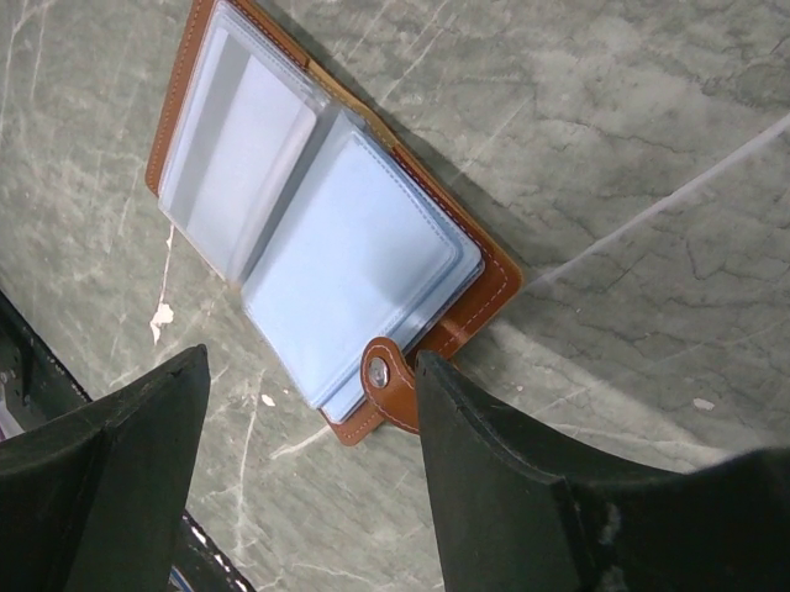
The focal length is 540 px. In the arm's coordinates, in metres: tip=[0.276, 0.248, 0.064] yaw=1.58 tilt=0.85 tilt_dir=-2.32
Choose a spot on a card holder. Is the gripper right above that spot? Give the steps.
Card holder: pixel (303, 200)
Going straight down, the gripper lands at: (388, 320)
Error right in the picture ≈ -0.040 m
Error up in the picture ≈ 0.035 m
Picture right, in the arm's axes = (cos(yaw), sin(yaw)) = (cos(1.58), sin(1.58)) = (-0.009, 1.000)
Picture up, in the arm's axes = (-sin(yaw), cos(yaw)) = (-1.000, -0.009)
Move = error right × picture right + error up × picture up = -0.040 × (-0.009, 1.000) + 0.035 × (-1.000, -0.009) = (-0.035, -0.040) m
Target = tip + move = (0.276, 0.248) + (-0.035, -0.040) = (0.241, 0.208) m
Distance to move = √((-0.035)² + (-0.040)²) = 0.053 m
Lined up (within 0.02 m)? 0.053 ≥ 0.02, so no
